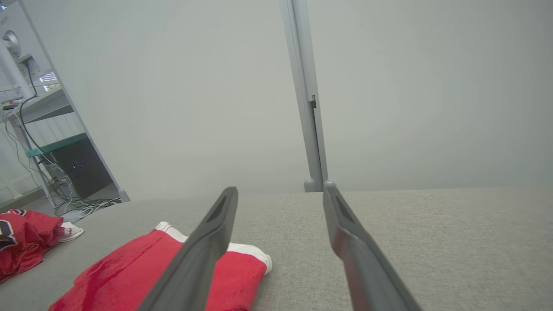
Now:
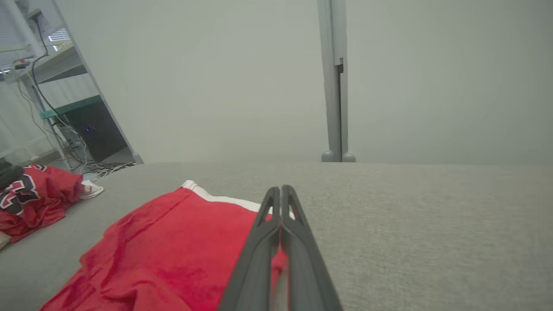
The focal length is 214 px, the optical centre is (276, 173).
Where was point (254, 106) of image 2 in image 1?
[236, 140]
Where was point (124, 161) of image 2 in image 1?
[110, 197]
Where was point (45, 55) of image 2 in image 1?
[34, 97]
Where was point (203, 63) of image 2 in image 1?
[187, 102]
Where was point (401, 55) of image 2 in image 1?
[366, 91]
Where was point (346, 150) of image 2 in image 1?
[327, 177]
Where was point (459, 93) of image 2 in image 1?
[422, 121]
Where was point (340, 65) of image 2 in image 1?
[313, 101]
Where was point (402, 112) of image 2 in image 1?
[374, 140]
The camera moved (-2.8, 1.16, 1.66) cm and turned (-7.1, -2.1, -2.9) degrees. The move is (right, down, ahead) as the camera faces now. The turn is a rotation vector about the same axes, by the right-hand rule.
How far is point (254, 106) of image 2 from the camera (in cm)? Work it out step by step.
Same point in image 1: (236, 140)
Lens distortion: small
With the camera's turn undone = (236, 140) rotated by (7.1, 2.1, 2.9) degrees = (246, 111)
Shift in x = 246 - 254 = -8 px, too small to triangulate
Depth by eye ≈ 70.0 cm
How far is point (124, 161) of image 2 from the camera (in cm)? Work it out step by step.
Same point in image 1: (110, 197)
Lens distortion: small
With the camera's turn undone = (110, 197) rotated by (7.1, 2.1, 2.9) degrees = (122, 162)
Shift in x = 122 - 124 = -2 px, too small to triangulate
Depth by eye ≈ 175.1 cm
